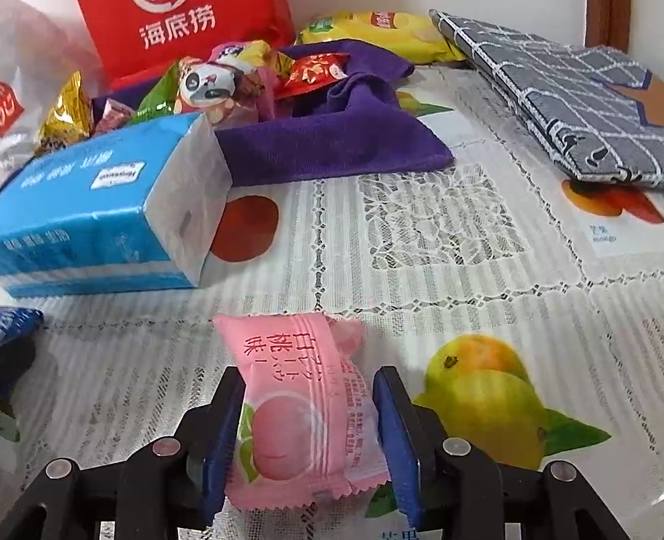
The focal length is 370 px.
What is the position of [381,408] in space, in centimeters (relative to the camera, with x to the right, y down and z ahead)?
(1.5, 3.9, 10.0)

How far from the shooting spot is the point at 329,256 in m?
0.169

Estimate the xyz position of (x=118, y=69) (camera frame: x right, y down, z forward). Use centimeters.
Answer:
(-25.1, -24.6, 34.2)

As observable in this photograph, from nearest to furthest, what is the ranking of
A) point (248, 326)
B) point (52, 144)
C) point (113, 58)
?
point (248, 326) → point (52, 144) → point (113, 58)

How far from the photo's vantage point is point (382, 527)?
0.088 metres

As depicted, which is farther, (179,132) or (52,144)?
(52,144)

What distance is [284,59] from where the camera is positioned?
0.271 metres

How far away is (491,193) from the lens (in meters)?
0.186

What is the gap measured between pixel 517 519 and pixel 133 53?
490 millimetres

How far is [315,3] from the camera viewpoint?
1.287 ft

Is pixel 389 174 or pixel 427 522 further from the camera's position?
pixel 389 174

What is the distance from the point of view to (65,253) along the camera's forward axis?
143mm

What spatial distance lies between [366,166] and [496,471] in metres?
0.177

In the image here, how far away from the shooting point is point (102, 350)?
5.77 inches

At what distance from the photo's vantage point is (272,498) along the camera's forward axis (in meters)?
0.089

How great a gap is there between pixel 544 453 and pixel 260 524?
0.307 ft

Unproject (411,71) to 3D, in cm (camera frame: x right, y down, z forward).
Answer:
(7.5, -18.1, 29.8)

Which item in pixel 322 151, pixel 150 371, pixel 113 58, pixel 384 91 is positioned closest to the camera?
pixel 150 371

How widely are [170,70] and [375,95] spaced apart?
167mm

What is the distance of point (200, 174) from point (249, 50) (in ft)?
0.460

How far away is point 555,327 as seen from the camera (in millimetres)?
128

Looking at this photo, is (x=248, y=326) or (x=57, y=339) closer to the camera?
(x=248, y=326)

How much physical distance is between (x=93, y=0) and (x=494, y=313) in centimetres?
48.3
